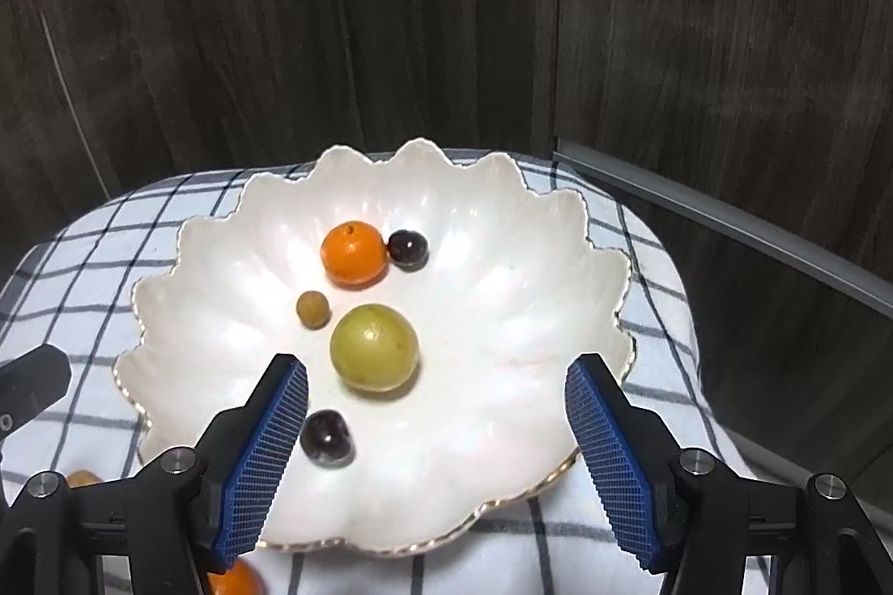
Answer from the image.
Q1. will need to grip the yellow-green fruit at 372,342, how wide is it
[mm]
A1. ~47 mm.

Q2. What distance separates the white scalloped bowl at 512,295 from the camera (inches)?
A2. ~12.4 in.

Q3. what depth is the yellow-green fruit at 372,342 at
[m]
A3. ~0.250 m.

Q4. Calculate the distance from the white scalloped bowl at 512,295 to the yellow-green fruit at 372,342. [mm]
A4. ~106 mm.

